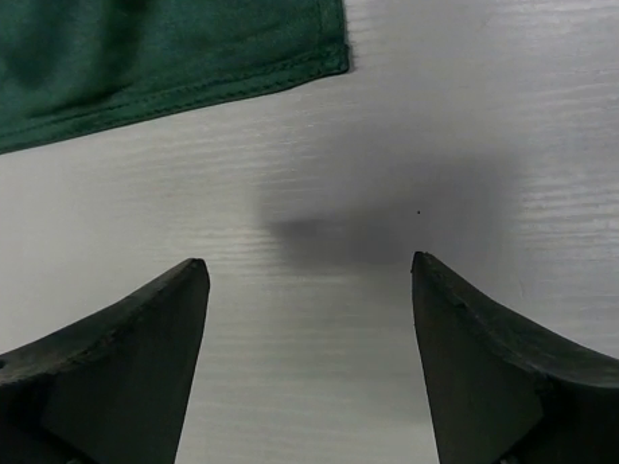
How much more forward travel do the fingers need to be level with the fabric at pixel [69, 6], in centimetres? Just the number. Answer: 6.8
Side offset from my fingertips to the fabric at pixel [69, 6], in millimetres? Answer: left: 73
